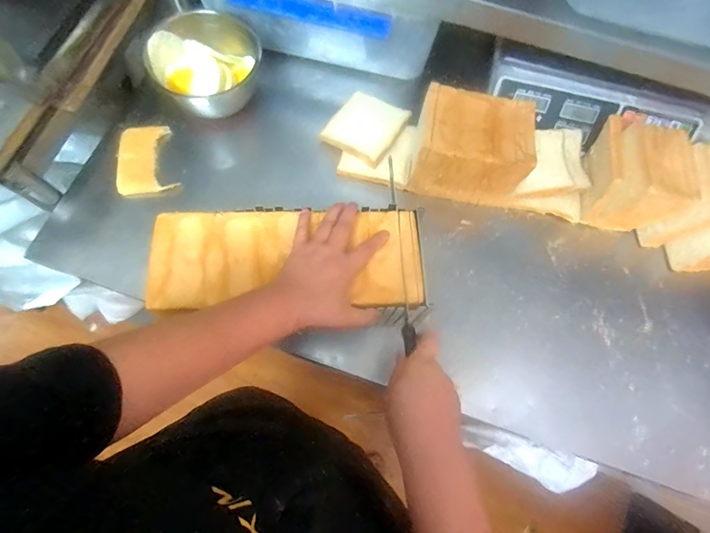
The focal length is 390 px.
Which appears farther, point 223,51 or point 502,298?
point 223,51

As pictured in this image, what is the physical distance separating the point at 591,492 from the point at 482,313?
3.173 ft

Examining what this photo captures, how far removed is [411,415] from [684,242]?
0.51 m

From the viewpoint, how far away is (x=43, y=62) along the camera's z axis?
530 millimetres

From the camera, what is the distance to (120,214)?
0.64 metres

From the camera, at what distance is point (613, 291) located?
0.58m

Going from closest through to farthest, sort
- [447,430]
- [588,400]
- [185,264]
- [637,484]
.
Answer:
[447,430]
[185,264]
[588,400]
[637,484]

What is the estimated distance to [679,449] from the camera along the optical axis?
0.51m

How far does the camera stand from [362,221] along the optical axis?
0.47 metres

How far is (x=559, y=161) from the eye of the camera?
0.61 metres

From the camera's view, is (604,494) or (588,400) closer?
(588,400)

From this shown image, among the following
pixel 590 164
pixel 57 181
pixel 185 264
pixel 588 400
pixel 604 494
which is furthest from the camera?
pixel 604 494

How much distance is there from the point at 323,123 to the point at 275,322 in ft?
1.37

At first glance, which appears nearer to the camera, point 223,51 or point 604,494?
point 223,51

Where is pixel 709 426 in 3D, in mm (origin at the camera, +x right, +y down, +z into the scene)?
(474, 215, 517)

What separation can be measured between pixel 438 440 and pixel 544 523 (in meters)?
1.15

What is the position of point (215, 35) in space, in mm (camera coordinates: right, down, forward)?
(-225, -372, 624)

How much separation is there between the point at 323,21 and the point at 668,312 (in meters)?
0.69

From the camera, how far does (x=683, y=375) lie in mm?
542

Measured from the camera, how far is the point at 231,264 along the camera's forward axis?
45.4 centimetres

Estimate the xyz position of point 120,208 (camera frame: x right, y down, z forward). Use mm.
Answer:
(-384, -94, 633)

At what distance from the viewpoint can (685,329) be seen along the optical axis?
1.870 feet

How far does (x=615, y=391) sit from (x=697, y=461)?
121mm
